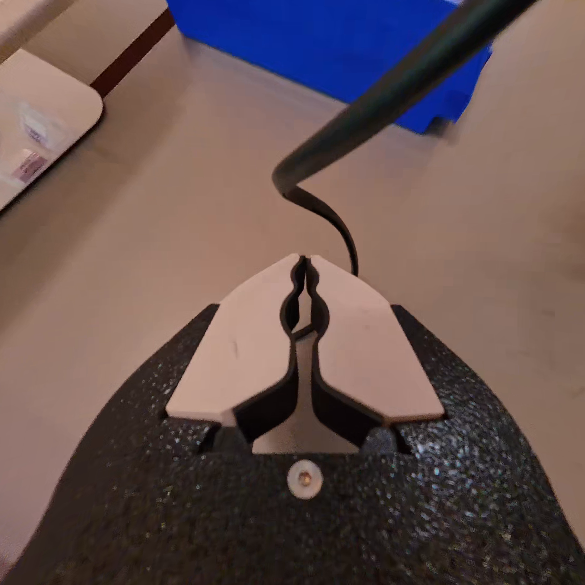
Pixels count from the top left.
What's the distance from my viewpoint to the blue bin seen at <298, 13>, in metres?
0.208 metres
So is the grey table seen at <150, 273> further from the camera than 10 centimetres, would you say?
Yes
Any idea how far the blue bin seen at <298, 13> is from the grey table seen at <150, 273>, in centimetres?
22.6 centimetres
